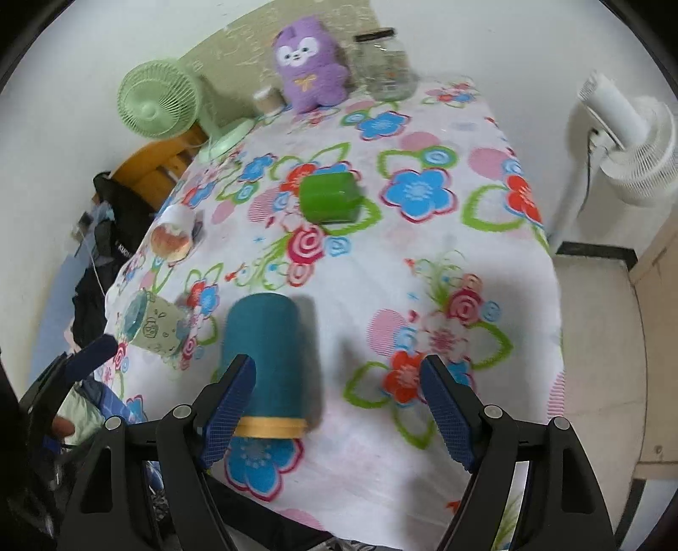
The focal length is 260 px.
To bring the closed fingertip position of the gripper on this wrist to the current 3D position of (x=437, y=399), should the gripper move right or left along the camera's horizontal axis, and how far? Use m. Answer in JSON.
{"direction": "right", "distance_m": 0.039}

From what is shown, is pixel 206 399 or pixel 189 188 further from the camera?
pixel 189 188

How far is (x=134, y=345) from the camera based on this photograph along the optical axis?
0.224 meters

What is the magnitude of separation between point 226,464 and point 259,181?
1.244 feet

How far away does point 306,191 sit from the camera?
23.7cm

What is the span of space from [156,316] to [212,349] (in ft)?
0.246

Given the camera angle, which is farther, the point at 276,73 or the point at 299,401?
the point at 276,73

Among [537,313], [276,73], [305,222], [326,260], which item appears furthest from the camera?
[276,73]

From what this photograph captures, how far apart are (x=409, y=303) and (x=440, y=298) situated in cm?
2.5

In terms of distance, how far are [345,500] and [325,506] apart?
0.057 feet

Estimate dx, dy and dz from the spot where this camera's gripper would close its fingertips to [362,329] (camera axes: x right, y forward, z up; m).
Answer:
(0.019, 0.076, 0.005)

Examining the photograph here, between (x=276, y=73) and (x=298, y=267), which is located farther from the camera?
(x=276, y=73)

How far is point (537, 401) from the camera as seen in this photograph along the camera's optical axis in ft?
0.428

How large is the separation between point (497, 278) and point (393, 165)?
184 millimetres

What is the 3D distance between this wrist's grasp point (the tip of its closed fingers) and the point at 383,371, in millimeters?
69

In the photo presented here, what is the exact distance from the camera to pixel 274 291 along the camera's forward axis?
256 millimetres

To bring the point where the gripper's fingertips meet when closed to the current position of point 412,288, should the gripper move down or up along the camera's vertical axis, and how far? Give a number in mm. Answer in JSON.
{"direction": "up", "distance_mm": 38}

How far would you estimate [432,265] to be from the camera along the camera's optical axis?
20.8 cm

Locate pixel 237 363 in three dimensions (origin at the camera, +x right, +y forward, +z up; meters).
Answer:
(-0.043, 0.104, -0.032)

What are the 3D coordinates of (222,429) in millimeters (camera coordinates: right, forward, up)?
(-40, 75, -48)

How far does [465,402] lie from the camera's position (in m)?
0.077

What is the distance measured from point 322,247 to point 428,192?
12.5 centimetres

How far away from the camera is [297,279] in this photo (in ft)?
0.826

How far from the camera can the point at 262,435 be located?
141 mm

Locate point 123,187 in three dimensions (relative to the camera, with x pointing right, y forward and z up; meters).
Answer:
(-0.929, 0.783, 0.446)

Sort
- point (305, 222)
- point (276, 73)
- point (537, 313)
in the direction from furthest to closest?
point (276, 73) → point (305, 222) → point (537, 313)

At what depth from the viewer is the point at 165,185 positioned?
819 millimetres
